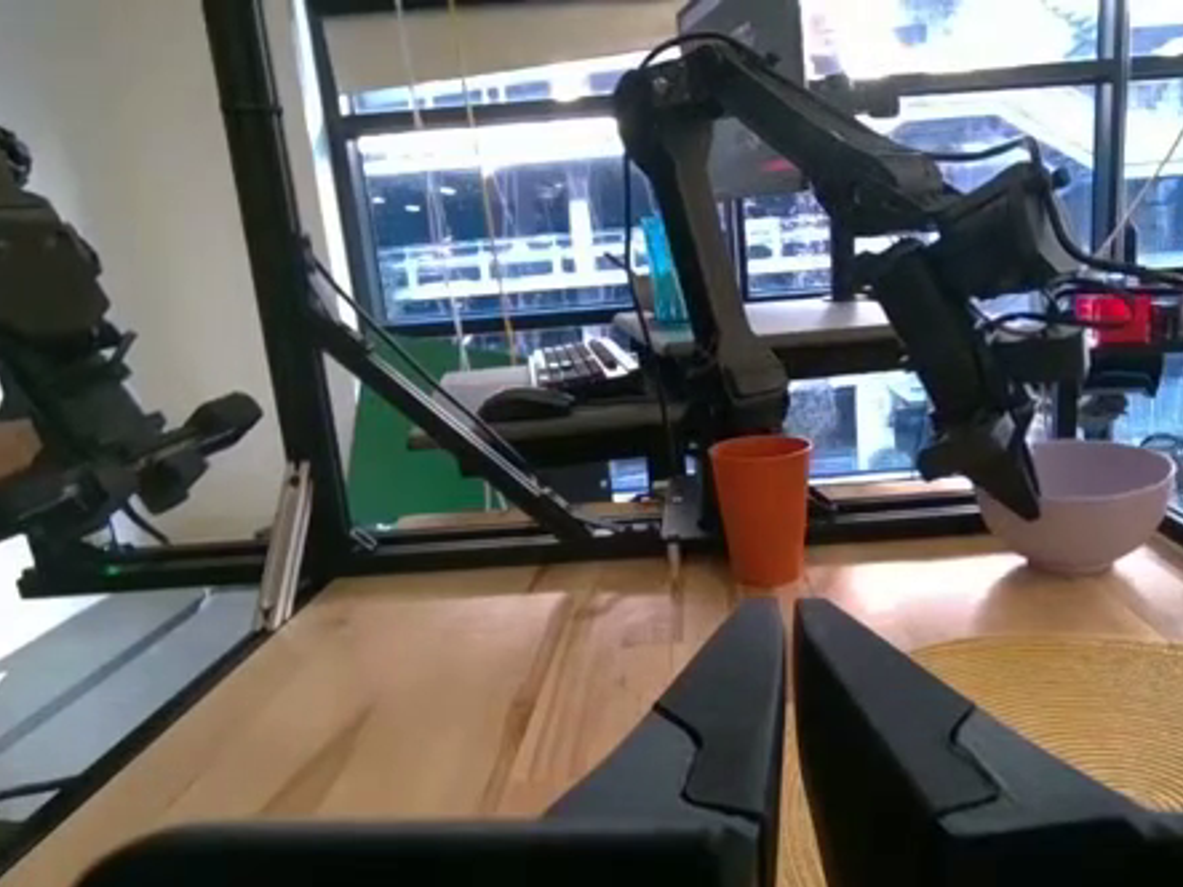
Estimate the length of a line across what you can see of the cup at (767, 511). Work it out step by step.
True span ~ 6.4 cm
Edges: (722, 511), (805, 511)
Span in pixels = 805 - 722 = 83 px
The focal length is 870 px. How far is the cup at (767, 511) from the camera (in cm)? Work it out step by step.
Depth = focal length * true span / span in pixels = 870 * 6.4 / 83 = 67.1 cm
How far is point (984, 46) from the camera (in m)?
3.384
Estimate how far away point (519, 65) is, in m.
3.244
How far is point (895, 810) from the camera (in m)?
0.066
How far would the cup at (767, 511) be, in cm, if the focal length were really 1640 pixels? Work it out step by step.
Depth = focal length * true span / span in pixels = 1640 * 6.4 / 83 = 126.5 cm
